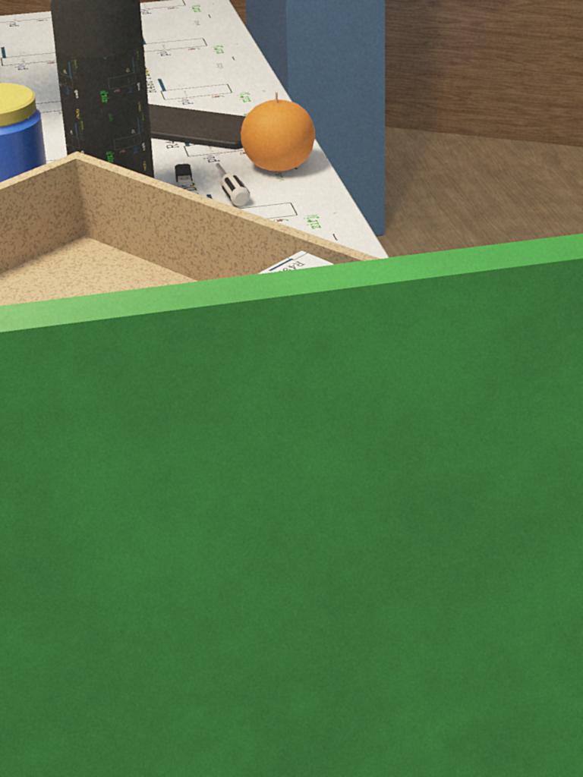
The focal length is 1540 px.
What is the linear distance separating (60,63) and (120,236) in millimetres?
157

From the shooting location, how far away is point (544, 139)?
383.3 centimetres

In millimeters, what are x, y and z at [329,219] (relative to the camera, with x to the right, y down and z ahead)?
(34, -149, 1353)

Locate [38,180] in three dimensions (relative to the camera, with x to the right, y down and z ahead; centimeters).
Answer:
(-20.9, -17.2, 127.0)

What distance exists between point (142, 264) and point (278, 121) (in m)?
0.221

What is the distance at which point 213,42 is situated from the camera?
5.832 ft

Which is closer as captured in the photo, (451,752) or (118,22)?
(451,752)

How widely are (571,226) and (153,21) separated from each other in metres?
1.756

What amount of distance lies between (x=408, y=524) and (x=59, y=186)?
29.46 inches

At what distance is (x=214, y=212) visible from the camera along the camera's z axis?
3.941ft

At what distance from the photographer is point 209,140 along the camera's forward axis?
4.927 ft

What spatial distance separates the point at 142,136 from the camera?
1.341 metres

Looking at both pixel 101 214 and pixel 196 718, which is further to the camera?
pixel 101 214

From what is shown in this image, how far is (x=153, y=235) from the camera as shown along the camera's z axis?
4.151 ft

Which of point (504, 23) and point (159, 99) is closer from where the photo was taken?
point (159, 99)

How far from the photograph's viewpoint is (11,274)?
4.170ft

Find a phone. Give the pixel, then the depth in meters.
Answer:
[196,127], 1.530 meters

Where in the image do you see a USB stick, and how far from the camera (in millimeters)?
[183,174], 1429 millimeters

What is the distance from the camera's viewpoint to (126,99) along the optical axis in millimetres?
1312
